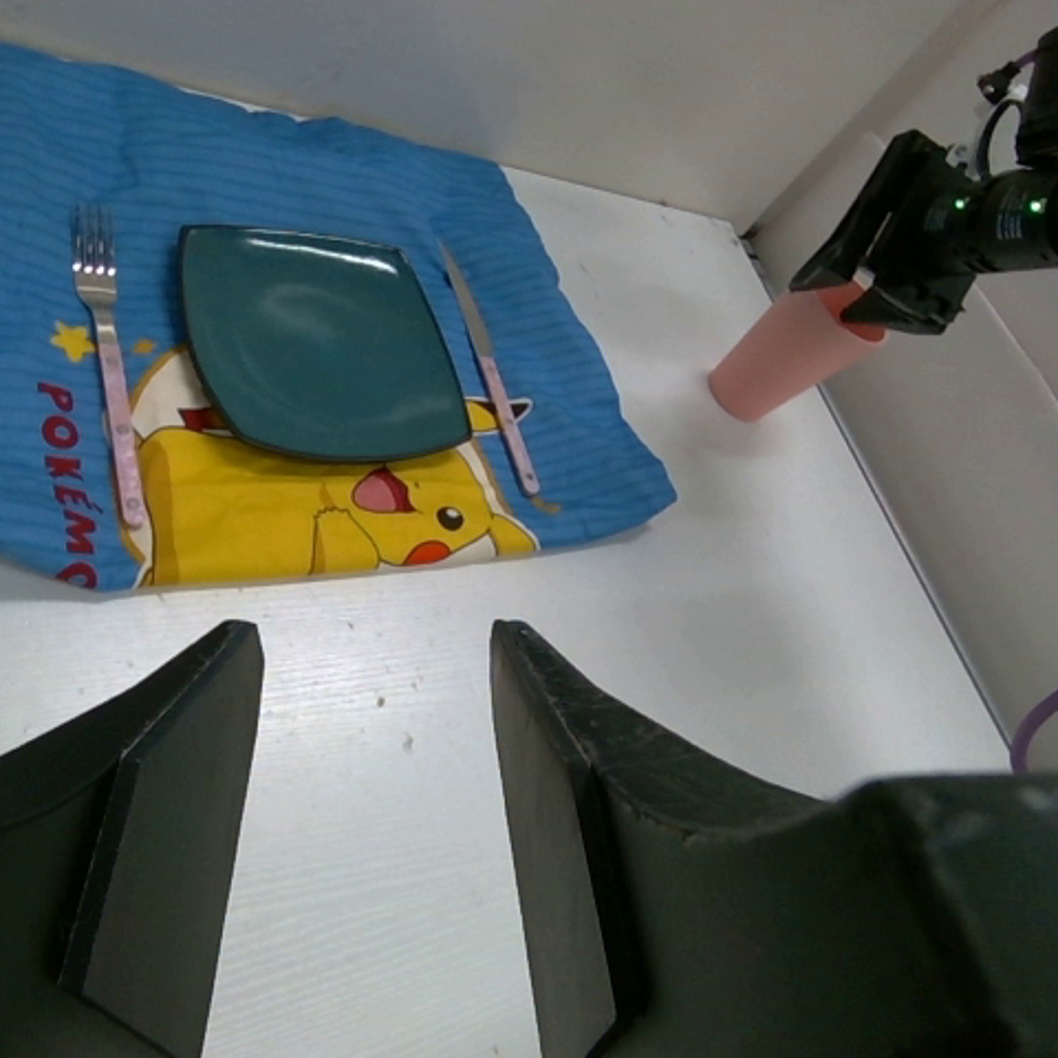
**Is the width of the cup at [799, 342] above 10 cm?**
no

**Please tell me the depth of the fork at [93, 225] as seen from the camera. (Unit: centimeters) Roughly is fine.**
approx. 52 cm

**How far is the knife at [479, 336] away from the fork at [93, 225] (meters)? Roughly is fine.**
approx. 0.28 m

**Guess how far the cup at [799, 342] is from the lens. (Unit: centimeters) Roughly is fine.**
approx. 68 cm

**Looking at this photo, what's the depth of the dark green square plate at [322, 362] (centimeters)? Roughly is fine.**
approx. 55 cm

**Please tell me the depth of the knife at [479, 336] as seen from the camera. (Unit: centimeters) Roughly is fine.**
approx. 64 cm

